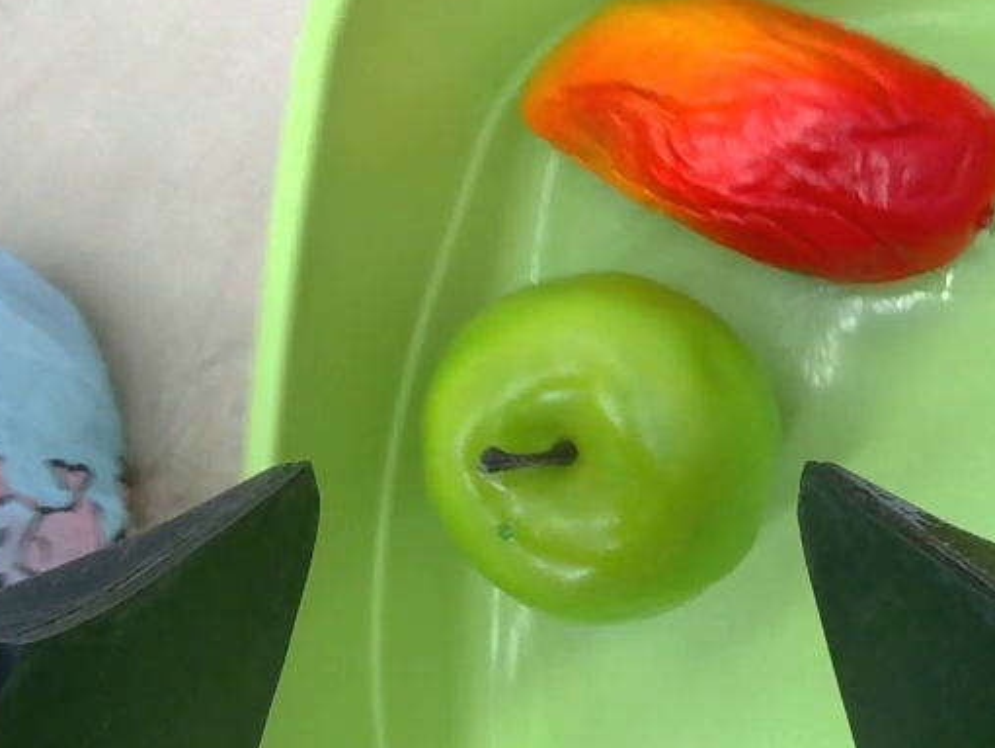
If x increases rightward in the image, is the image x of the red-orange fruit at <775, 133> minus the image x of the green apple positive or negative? Positive.
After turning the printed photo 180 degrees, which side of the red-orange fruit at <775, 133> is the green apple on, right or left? Right.
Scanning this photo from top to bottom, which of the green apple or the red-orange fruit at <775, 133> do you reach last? The green apple.
